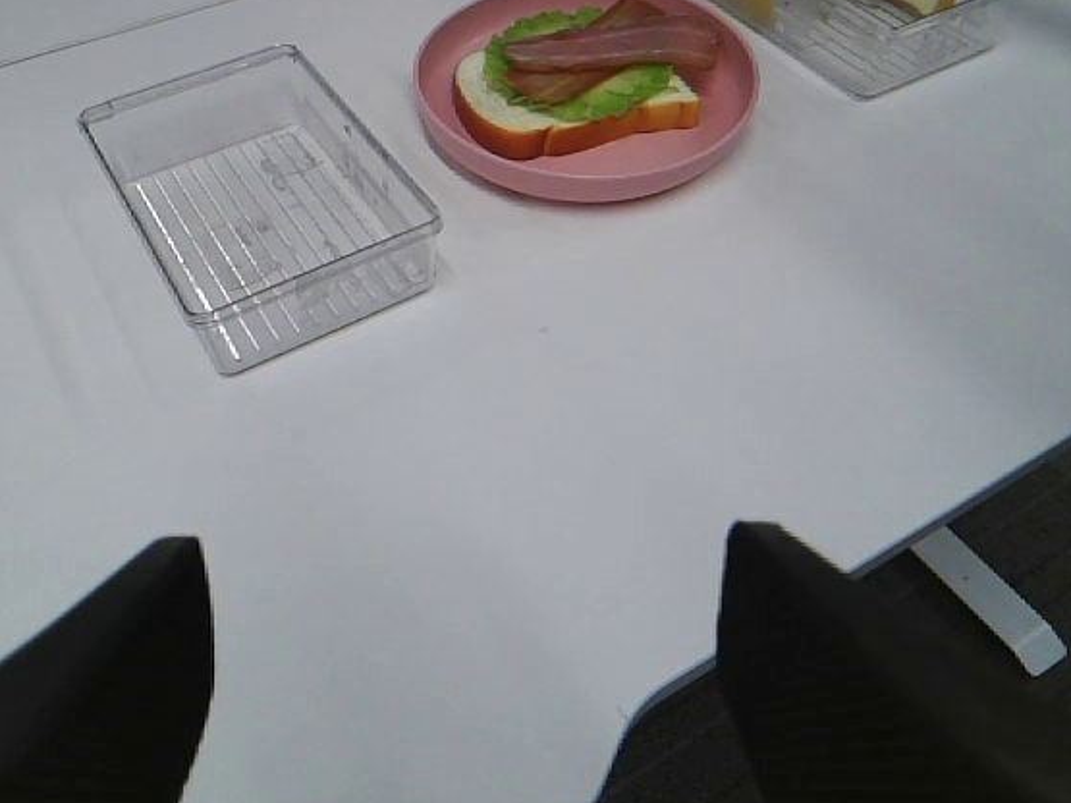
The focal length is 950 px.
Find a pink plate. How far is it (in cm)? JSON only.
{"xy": [643, 165], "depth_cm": 56.3}
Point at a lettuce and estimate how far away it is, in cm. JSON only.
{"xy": [635, 83], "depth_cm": 57.6}
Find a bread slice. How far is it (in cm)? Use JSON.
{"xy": [514, 132], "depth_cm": 55.7}
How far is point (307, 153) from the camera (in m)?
0.584
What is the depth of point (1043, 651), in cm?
106.4
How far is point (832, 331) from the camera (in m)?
0.479
